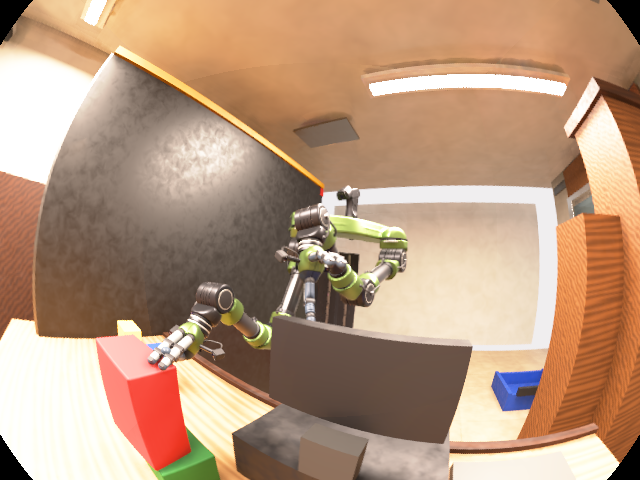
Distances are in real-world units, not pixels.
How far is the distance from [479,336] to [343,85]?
17.401ft

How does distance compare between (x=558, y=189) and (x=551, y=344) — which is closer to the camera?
(x=551, y=344)

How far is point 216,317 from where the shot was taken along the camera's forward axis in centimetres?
44.8

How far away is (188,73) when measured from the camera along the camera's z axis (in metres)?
1.55

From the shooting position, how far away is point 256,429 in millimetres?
365

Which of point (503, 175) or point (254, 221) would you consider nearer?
point (254, 221)

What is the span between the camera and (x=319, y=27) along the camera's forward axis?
1.17 m

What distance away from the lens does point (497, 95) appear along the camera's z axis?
140.2 cm

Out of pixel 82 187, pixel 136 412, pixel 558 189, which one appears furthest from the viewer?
pixel 558 189

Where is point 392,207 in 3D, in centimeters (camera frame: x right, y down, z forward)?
(176.9, -79.3, 527.6)

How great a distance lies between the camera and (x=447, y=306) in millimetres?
4308

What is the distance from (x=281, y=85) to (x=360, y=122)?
103.0 cm

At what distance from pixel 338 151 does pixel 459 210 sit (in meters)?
3.29

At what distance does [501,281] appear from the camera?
12.427 feet

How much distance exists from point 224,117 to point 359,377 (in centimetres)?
182.5

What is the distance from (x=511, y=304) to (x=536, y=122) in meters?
3.89

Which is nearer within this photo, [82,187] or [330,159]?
[82,187]

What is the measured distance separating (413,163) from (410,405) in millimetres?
3537

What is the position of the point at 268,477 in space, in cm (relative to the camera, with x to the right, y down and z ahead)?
(-10.8, 49.9, 27.5)

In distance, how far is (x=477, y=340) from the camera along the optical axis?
3814mm

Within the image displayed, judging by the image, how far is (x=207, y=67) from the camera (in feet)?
4.99

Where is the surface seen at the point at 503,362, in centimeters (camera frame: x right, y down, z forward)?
(323.5, 216.0, 262.2)

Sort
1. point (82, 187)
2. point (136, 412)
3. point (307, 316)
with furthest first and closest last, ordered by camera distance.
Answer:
point (82, 187)
point (307, 316)
point (136, 412)
